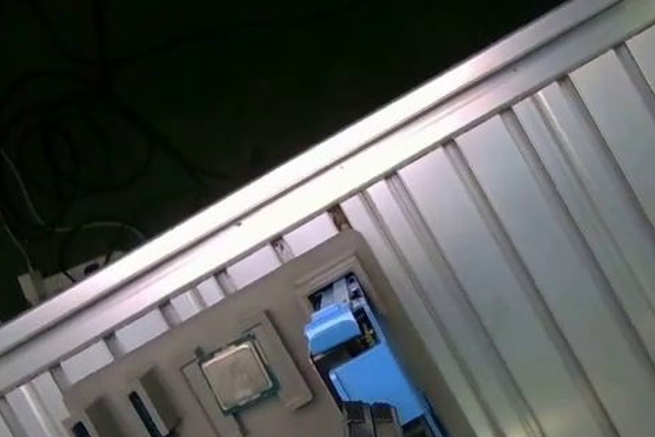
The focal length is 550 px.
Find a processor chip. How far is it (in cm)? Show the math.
Position in the image: (236, 374)
Endpoints: (224, 349), (250, 401)
Size in pixels = sqrt((250 - 224)^2 + (401 - 349)^2) = 58 px
Actual size: about 3.4 cm
Depth = focal length * actual size / size in pixels = 550 * 3.4 / 58 = 32.2 cm
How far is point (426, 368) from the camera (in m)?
0.33
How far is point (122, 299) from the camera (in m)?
0.33
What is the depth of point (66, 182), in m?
1.17
